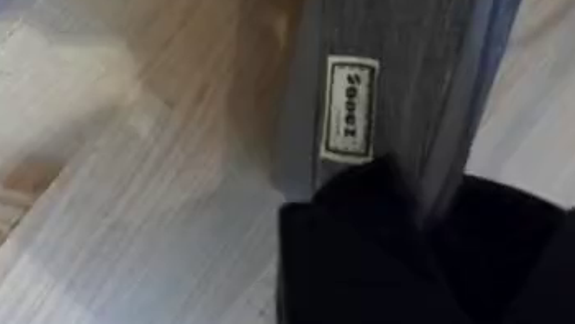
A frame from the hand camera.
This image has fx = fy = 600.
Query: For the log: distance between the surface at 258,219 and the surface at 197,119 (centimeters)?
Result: 5.0 cm.
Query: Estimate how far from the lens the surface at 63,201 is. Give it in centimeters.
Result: 22.6 cm.
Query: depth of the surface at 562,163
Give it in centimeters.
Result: 30.2 cm.
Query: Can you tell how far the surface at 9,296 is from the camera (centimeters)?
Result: 22.5 cm.
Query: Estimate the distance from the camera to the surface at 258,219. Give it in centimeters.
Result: 25.3 cm.
